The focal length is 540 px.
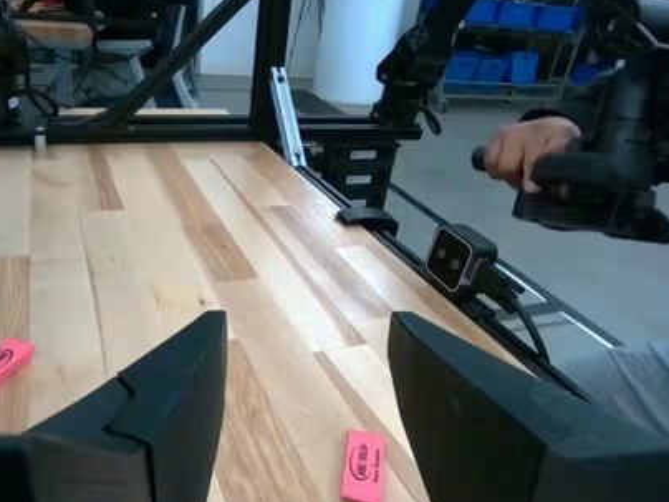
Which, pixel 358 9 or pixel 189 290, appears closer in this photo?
pixel 189 290

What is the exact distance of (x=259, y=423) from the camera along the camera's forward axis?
0.975ft

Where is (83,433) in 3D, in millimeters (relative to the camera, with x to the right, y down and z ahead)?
(-28, 20, 57)

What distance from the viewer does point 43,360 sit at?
0.31m

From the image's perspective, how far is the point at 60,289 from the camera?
0.38 m

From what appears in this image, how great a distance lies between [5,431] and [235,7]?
60.1 centimetres

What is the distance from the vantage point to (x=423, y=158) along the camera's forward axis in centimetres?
343.7

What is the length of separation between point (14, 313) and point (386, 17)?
3.91 metres

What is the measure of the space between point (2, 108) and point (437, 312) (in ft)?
1.84

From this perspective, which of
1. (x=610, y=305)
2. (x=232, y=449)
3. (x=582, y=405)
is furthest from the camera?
(x=610, y=305)

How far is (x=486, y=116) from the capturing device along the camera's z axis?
15.314 feet

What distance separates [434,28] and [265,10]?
25.9 centimetres

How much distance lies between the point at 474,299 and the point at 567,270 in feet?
6.69

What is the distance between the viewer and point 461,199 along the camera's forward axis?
290.1 centimetres

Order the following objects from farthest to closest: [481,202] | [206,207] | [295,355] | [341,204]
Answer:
[481,202] > [341,204] > [206,207] > [295,355]

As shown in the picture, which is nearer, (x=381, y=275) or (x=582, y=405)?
(x=582, y=405)

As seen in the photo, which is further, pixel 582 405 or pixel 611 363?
pixel 611 363

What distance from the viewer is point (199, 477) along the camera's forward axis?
79mm

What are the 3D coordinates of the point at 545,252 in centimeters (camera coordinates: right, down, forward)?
(89.7, 0.6, 244.4)

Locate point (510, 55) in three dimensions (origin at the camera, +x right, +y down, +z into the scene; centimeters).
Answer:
(138.5, -156.0, 445.6)

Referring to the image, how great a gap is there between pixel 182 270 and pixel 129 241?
0.07m

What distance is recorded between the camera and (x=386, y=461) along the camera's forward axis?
0.955 feet

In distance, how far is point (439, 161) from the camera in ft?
11.32
